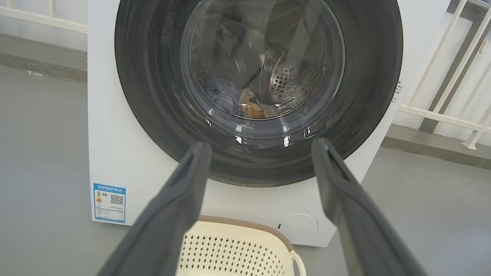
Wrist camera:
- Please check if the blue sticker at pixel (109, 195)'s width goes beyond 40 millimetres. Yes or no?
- Yes.
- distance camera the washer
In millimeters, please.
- Looks like 430 millimetres.
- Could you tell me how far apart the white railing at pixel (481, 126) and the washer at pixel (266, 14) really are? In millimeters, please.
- My estimate is 1517 millimetres.
